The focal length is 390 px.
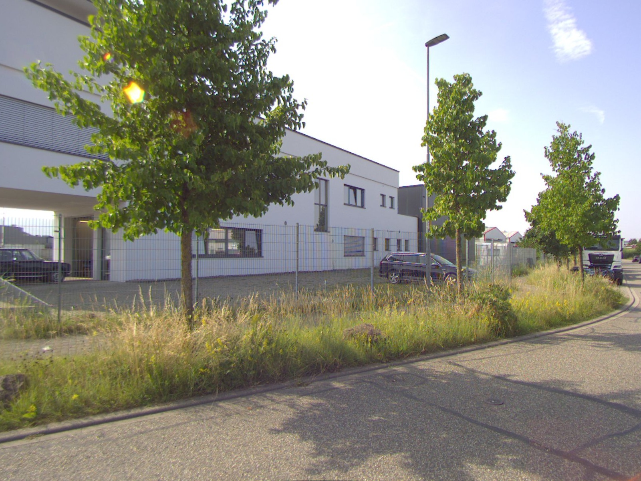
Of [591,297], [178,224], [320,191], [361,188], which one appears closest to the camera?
[178,224]

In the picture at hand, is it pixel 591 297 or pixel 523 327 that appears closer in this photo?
pixel 523 327

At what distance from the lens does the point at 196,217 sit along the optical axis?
456cm

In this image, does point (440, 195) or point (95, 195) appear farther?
point (440, 195)

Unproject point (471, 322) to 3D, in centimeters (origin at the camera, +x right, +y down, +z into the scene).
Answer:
(284, 148, 741)

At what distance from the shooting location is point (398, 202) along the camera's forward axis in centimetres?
4363

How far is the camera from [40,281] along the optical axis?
16.5 meters

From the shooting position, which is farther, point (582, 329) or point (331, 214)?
point (331, 214)

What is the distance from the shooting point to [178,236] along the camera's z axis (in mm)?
5079

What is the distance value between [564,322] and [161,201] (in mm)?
8899

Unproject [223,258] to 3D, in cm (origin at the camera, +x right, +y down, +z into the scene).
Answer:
(-524, 91, 2123)

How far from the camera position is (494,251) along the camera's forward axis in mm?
16811

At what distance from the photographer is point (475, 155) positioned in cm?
782

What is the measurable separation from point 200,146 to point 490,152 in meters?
5.50

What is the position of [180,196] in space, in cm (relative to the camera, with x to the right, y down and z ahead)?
(-179, -54, 504)

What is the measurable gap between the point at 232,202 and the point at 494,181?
569cm

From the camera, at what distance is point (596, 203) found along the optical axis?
12.6 m

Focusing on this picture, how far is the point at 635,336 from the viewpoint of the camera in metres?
7.53

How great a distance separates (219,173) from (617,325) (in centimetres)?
920

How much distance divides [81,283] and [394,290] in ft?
38.5

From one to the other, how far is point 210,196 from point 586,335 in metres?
7.41

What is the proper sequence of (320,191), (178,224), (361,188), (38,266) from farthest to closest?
1. (361,188)
2. (320,191)
3. (38,266)
4. (178,224)

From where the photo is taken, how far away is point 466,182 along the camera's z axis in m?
7.68
